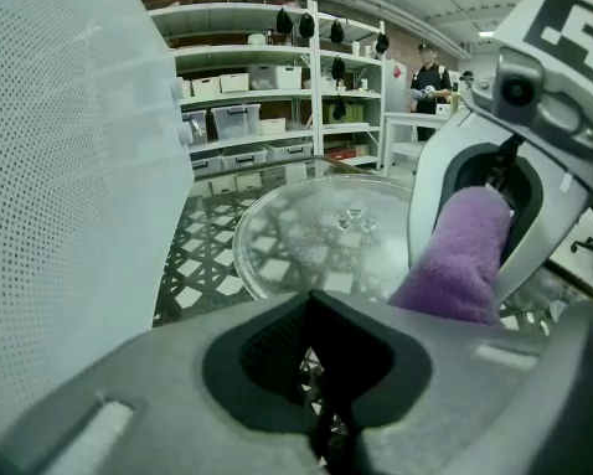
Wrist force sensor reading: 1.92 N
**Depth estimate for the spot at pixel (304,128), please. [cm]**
180 cm, roughly.

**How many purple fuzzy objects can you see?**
There is one purple fuzzy object.

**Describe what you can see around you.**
A round, clear plate lies on a table with a dark and light geometric pattern, and a fuzzy purple object is by the gripper on the right. A white perforated surface fills the left side. Behind the table are white shelves holding bins and boxes, and a person in dark clothing and a cap stands in the background.

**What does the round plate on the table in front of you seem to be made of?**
It seems to be made of clear glass or clear plastic.

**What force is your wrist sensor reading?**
1.92 N

